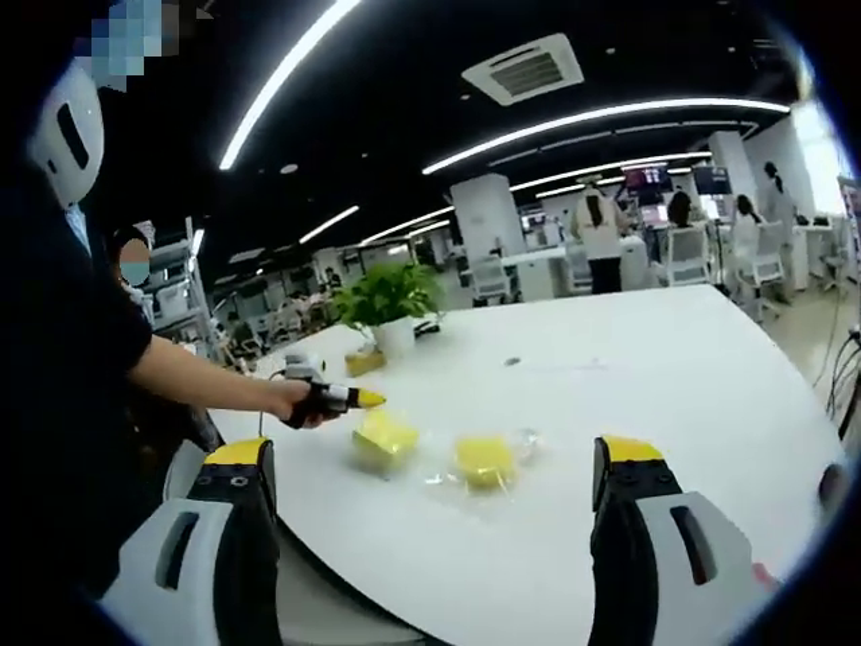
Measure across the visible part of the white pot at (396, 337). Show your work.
Physical size ≈ 12.8 cm
Edges: (377, 345), (413, 333)
Size in the image = √((413 - 377)² + (345 - 333)²) = 38 px
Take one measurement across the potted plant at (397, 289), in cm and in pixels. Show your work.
Physical size ≈ 26.7 cm
Edges: (369, 327), (416, 265)
Size in the image = √((416 - 369)² + (327 - 265)²) = 78 px
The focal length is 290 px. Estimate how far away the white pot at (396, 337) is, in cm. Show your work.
Distance = focal length × physical size / size in the image = 290 × 12.8 / 38 = 97.7 cm
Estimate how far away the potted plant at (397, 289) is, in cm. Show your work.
Distance = focal length × physical size / size in the image = 290 × 26.7 / 78 = 99.3 cm
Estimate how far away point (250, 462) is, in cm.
7.7
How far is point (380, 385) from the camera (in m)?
0.767
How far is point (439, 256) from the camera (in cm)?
555.4
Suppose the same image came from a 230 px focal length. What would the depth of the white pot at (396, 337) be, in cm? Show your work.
Distance = focal length × physical size / size in the image = 230 × 12.8 / 38 = 77.5 cm
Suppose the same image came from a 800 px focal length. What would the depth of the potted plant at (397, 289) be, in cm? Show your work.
Distance = focal length × physical size / size in the image = 800 × 26.7 / 78 = 273.8 cm
